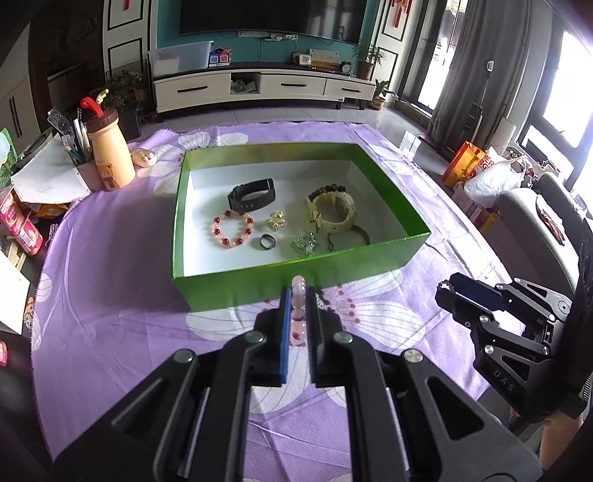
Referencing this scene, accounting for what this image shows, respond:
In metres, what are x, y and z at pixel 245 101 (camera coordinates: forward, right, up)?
(1.667, -0.433, 1.140)

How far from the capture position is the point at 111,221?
27.2 centimetres

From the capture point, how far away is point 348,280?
0.264 m

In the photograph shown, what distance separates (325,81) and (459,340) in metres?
2.148

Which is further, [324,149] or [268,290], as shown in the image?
[324,149]

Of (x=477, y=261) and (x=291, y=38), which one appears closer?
(x=477, y=261)

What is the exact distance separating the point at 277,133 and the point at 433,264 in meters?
0.434

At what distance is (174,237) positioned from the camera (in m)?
0.187

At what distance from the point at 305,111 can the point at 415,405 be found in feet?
7.048

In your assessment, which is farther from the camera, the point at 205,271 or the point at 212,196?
the point at 212,196

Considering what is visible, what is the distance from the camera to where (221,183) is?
34.5cm

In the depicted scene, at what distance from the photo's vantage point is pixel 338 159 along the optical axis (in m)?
0.377

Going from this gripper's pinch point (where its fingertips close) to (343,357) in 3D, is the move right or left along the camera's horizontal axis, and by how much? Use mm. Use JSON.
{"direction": "right", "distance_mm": 18}

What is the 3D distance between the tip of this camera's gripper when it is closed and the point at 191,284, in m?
0.098

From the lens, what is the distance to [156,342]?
18.6 cm

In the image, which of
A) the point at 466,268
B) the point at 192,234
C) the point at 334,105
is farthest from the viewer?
the point at 334,105

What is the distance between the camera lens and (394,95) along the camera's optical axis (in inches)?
90.04

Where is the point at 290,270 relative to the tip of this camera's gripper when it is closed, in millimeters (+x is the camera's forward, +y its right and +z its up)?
(69, -5, 4)

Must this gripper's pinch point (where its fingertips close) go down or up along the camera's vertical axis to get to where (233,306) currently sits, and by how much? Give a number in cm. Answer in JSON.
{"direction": "down", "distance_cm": 4.1}

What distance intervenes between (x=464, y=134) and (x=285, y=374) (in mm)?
2321

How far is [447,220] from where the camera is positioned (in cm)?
38.7

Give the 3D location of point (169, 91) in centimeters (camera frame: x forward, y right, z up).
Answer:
(127.8, -96.9, 109.3)

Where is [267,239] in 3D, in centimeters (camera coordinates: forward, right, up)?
(29.4, -3.8, -0.6)

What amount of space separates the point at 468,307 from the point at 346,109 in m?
2.418

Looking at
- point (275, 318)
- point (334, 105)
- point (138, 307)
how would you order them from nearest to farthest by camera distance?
1. point (275, 318)
2. point (138, 307)
3. point (334, 105)

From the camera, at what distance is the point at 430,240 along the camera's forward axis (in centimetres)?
34.1

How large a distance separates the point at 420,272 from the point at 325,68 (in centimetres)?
220.0
